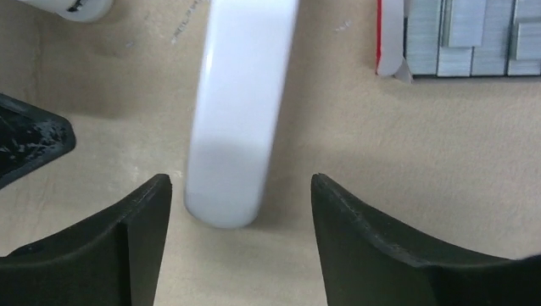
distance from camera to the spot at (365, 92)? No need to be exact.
6 inches
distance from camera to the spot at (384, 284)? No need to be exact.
3 inches
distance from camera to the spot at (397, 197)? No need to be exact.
7 inches
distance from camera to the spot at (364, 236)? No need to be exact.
3 inches
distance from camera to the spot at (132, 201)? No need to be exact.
4 inches
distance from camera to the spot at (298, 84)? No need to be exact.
6 inches
